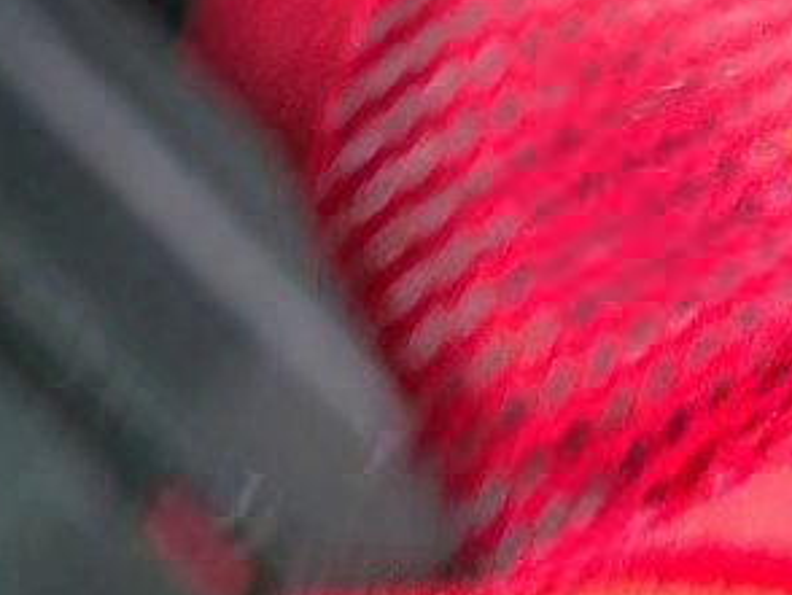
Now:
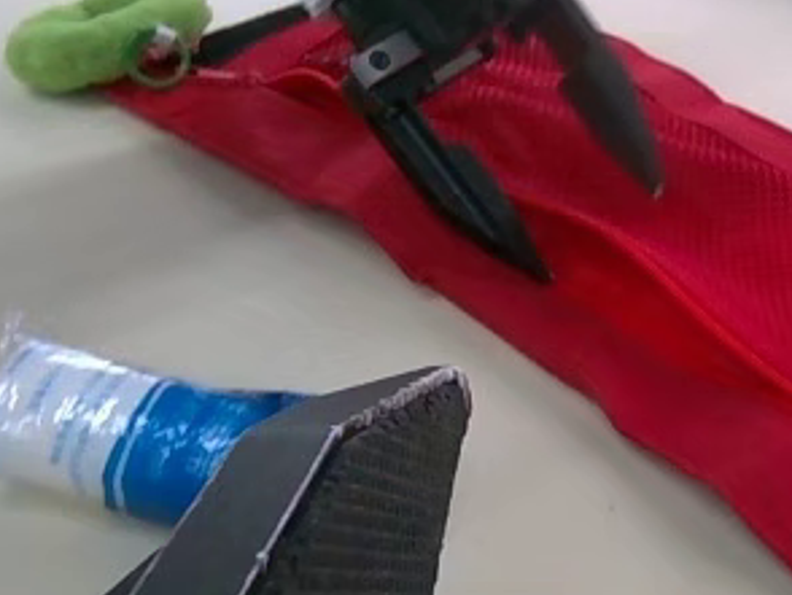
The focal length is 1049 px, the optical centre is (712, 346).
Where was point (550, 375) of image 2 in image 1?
out of view
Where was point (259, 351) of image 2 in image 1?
out of view
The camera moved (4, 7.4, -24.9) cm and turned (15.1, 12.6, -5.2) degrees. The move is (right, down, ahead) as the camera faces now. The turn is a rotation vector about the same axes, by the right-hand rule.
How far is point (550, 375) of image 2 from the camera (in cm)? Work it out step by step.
Match in image 1: out of view, so can't triangulate
Depth by eye ≈ 30.1 cm
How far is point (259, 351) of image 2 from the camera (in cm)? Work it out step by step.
Match in image 1: out of view, so can't triangulate
Depth by eye ≈ 29.4 cm
